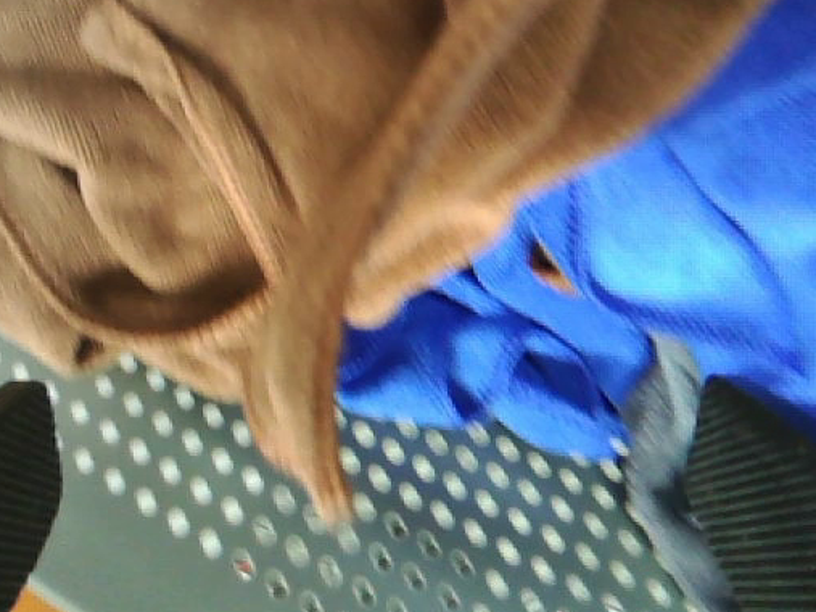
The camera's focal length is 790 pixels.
Where would you grab the towel @ (266, 70), its right or left side, to pull it in toward the middle of the image?
(A) left (B) right
B
With the camera turning leftward, would whatever is at the centre of the current view leave the shot earlier or later than the towel @ (266, 70)?
(A) earlier (B) later
A
